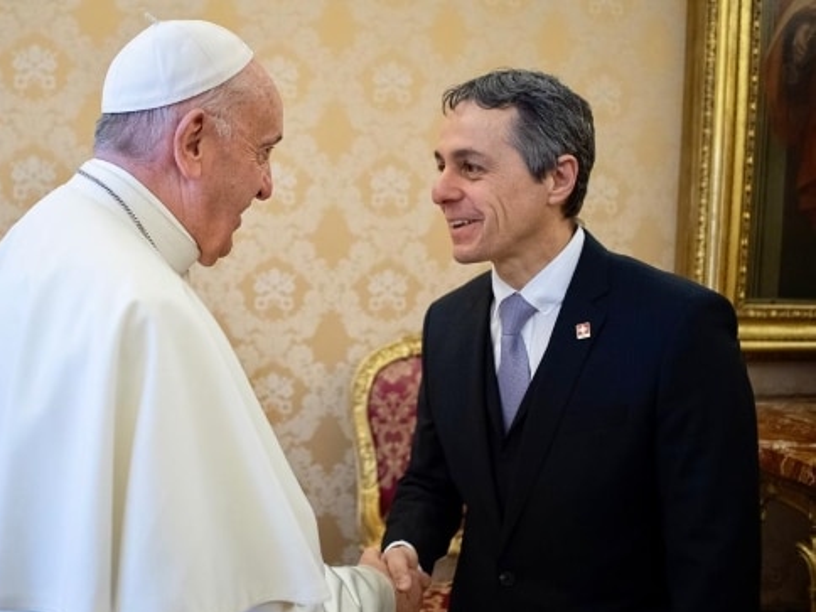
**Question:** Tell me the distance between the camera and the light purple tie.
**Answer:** 1.97 m.

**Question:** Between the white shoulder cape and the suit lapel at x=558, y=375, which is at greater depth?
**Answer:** The suit lapel.

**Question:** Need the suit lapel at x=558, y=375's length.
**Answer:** 0.44 m.

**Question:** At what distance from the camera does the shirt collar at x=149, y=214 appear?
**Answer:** 1.73 m.

